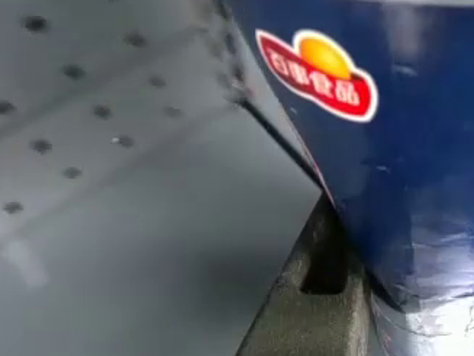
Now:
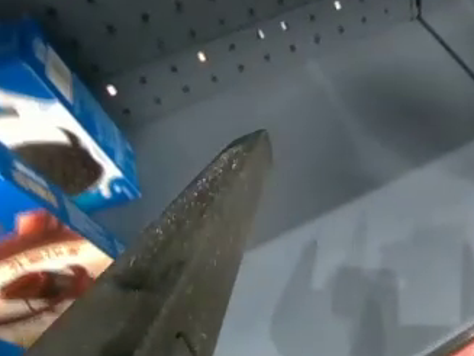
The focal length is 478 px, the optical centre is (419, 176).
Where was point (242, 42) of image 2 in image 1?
out of view
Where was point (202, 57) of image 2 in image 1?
out of view
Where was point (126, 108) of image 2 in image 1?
out of view
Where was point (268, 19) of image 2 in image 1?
out of view
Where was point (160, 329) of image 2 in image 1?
on the gripper
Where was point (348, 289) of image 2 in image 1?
out of view
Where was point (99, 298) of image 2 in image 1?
on the gripper
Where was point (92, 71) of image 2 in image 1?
out of view
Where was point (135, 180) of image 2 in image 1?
out of view
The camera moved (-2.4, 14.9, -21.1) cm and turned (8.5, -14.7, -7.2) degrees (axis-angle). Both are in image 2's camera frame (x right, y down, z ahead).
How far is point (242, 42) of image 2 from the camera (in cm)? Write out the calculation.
In image 1: out of view, so can't triangulate
Depth ≈ 39.8 cm
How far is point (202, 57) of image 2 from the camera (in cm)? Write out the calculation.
In image 1: out of view, so can't triangulate
Depth ≈ 38.8 cm
